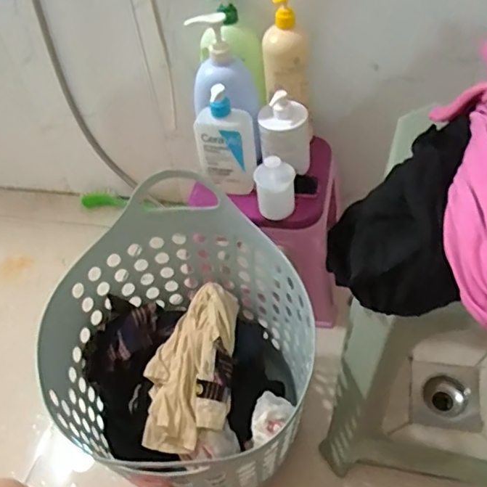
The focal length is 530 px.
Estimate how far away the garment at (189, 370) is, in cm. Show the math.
Opposite edges: (205, 283), (189, 456)
True size ≈ 27.1 cm
Size in pixels = √((205 − 189)² + (456 − 283)²) = 174 px
Distance from the camera = focal length × true size ÷ size in pixels = 530 × 27.1 ÷ 174 = 82.5 cm
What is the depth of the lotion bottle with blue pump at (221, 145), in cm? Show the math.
Opposite edges: (217, 83), (232, 194)
True size ≈ 18.3 cm
Size in pixels = √((232 − 217)² + (194 − 83)²) = 112 px
Distance from the camera = focal length × true size ÷ size in pixels = 530 × 18.3 ÷ 112 = 86.6 cm
